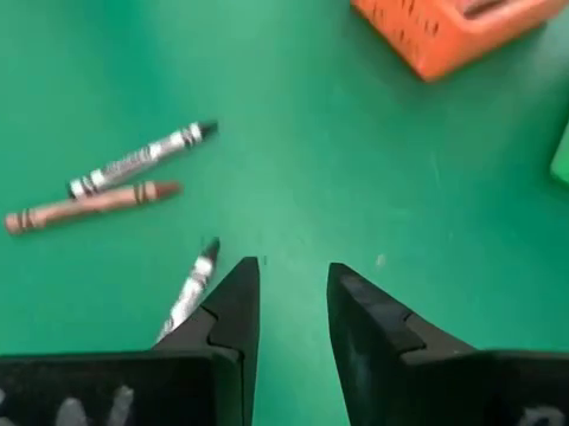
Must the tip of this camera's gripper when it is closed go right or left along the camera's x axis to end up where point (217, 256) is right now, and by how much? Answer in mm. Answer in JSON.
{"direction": "left", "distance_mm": 37}

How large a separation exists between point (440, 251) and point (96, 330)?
0.18 m

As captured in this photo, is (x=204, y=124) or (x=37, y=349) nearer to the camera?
(x=37, y=349)

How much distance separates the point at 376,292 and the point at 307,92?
187mm

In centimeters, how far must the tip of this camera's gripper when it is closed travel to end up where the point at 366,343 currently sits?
3.7

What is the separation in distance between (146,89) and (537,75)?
26.0 centimetres

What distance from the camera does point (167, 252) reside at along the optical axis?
19.6 cm

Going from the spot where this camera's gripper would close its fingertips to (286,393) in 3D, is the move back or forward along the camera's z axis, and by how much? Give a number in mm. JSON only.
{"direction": "forward", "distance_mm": 66}

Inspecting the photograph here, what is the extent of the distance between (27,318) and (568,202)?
0.30m

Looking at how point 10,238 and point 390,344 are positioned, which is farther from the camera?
point 10,238

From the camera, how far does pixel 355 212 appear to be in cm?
21.4

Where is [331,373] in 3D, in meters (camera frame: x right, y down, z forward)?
(0.022, 0.075, 0.180)

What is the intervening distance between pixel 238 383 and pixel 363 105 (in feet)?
0.71

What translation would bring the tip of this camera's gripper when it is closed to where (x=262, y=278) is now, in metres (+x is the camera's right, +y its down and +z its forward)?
(-0.013, 0.014, 0.086)

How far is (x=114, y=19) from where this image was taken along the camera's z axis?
0.841 feet

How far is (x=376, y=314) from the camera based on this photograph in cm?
7.4

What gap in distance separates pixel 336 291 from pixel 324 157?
14.5 centimetres

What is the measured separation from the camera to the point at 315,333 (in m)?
0.19

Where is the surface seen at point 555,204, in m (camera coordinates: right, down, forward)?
(0.154, -0.005, 0.230)

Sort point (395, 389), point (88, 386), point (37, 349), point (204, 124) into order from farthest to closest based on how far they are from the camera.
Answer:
point (204, 124) > point (37, 349) > point (395, 389) > point (88, 386)

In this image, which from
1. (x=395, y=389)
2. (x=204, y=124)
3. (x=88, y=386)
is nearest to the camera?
(x=88, y=386)

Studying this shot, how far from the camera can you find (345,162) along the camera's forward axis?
228mm

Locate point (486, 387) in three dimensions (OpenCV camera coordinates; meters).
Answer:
(0.023, 0.020, 0.045)

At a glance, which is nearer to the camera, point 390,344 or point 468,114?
point 390,344

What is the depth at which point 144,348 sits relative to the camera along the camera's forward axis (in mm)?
182

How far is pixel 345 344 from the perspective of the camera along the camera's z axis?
87 mm

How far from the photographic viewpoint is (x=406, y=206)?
0.22 metres
